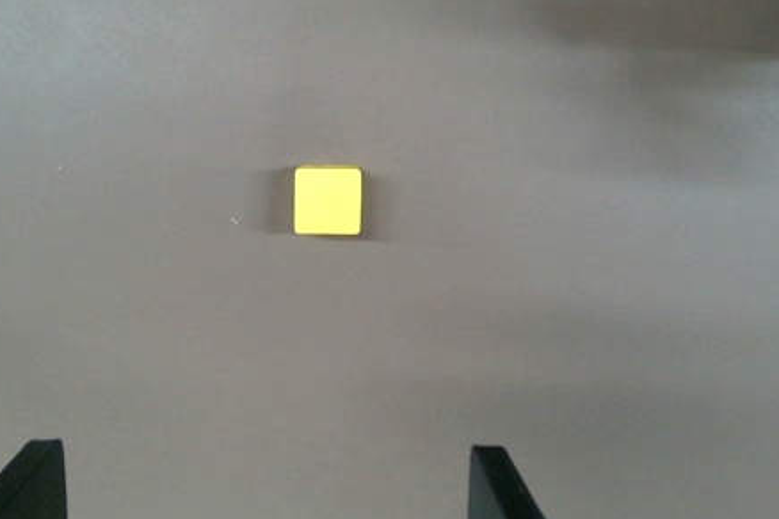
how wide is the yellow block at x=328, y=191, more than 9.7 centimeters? No
